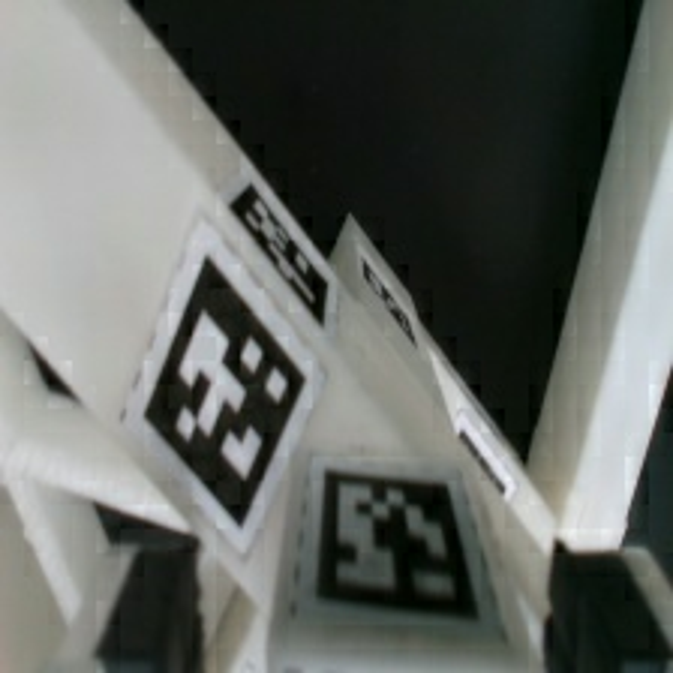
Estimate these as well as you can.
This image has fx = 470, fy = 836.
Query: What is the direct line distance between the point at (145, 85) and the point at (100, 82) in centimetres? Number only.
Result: 0.8
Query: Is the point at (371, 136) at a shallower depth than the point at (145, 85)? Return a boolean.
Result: False
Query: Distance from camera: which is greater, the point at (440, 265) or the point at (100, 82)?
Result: point at (440, 265)
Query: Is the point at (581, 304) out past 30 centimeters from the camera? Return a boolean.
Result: False
